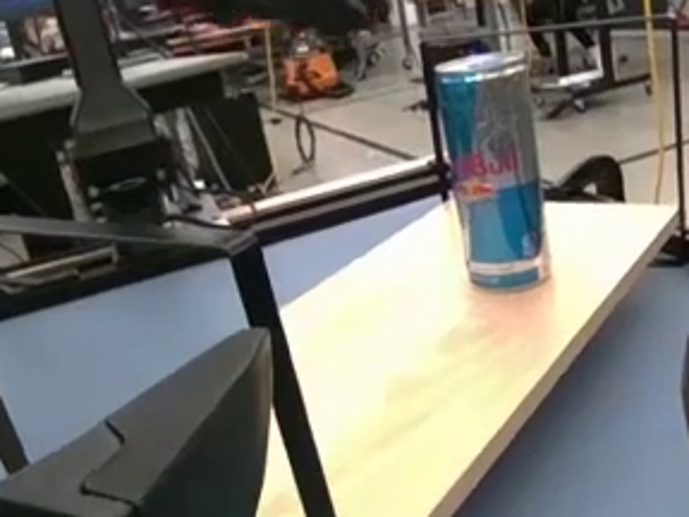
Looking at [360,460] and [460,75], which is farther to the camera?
[460,75]

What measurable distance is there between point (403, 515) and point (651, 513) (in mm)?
114

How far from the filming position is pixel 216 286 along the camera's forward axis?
0.73m

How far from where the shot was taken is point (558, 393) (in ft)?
1.41

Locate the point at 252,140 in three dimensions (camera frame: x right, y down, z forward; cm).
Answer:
(-42.4, -56.1, 368.3)

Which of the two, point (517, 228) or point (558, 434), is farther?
point (517, 228)

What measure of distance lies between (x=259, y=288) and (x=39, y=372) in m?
0.46

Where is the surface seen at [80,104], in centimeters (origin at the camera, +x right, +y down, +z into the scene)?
(-24.1, -14.3, 72.8)

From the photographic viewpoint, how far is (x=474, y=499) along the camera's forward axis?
359mm

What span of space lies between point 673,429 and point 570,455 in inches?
2.14

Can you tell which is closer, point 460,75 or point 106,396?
point 460,75

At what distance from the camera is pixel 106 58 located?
2.343 ft

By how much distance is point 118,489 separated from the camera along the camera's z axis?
2.57 inches

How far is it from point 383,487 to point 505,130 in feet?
0.72

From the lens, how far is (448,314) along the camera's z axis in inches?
18.05

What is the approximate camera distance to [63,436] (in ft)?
1.69

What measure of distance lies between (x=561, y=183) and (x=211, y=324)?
346 millimetres

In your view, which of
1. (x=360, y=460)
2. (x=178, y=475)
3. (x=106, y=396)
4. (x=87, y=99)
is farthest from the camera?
(x=87, y=99)

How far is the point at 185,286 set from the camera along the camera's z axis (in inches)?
29.27

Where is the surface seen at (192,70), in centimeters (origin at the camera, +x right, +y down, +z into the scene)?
(-25.9, -32.6, 135.2)

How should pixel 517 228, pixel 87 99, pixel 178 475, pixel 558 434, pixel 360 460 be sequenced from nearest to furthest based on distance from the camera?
1. pixel 178 475
2. pixel 360 460
3. pixel 558 434
4. pixel 517 228
5. pixel 87 99

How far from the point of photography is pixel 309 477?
0.765 ft

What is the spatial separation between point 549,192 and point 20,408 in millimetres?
479
